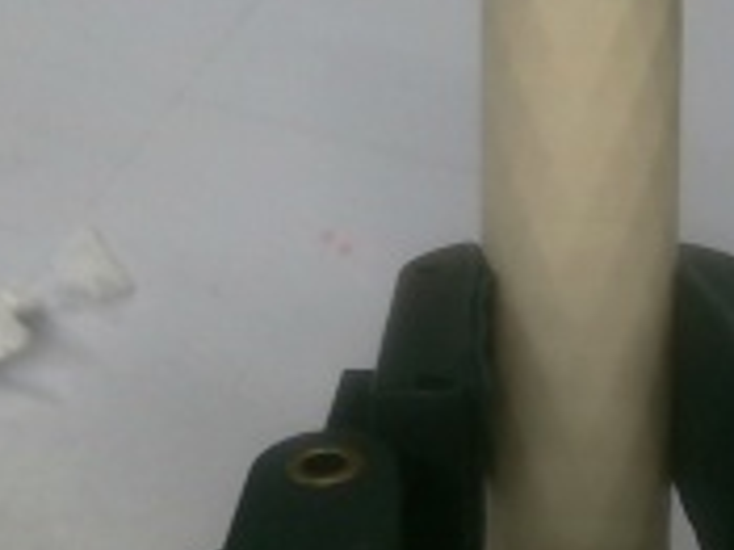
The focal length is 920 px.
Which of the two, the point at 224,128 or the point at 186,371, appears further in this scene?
the point at 224,128

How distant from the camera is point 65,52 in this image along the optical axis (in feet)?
0.915

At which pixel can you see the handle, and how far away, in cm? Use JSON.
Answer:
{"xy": [580, 174], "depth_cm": 8.9}

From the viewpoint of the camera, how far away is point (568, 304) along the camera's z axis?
8.9cm

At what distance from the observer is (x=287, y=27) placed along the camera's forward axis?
27.6cm

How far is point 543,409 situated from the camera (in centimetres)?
9.0

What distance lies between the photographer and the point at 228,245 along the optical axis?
8.96 inches

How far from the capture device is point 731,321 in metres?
0.079

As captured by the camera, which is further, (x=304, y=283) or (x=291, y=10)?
(x=291, y=10)

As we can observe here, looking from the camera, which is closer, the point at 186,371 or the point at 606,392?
the point at 606,392

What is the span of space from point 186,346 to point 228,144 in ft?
0.206

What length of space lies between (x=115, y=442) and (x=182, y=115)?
98mm

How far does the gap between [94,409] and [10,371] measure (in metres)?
0.023

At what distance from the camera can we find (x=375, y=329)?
207mm

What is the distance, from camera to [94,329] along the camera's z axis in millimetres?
216

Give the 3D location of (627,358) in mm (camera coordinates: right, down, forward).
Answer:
(26, 8, 89)

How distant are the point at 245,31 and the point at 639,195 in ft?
0.683

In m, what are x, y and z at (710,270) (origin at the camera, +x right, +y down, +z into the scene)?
(0.035, 0.000, 0.089)
